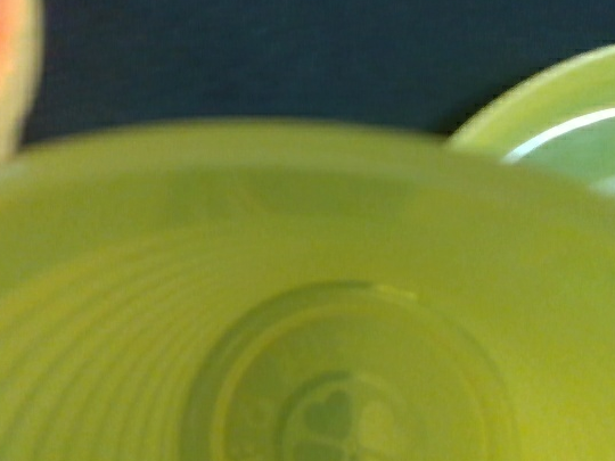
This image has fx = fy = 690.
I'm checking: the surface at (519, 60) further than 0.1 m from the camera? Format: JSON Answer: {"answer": true}
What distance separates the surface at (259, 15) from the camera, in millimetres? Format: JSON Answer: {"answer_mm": 213}
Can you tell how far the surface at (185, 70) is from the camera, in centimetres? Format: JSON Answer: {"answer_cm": 21.4}
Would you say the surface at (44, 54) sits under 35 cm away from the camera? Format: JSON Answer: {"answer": true}
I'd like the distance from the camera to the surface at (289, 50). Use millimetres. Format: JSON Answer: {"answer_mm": 213}
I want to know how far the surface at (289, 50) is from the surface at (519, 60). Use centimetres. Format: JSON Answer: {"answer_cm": 7.0}
